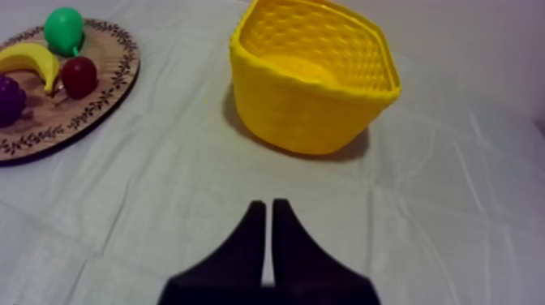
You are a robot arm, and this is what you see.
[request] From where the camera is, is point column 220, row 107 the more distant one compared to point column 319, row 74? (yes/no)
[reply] No
